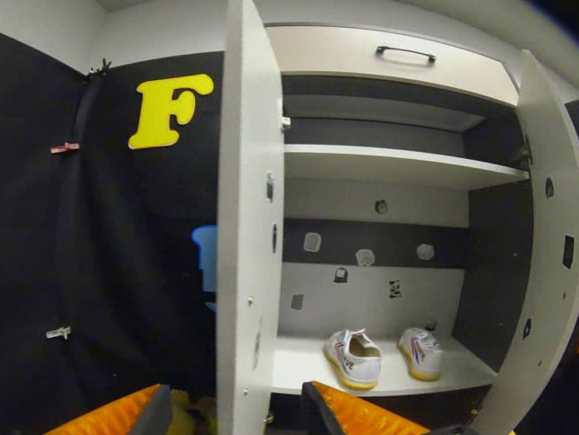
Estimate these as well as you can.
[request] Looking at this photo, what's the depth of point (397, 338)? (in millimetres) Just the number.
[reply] 667
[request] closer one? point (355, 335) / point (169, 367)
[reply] point (355, 335)
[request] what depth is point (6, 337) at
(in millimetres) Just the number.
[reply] 434
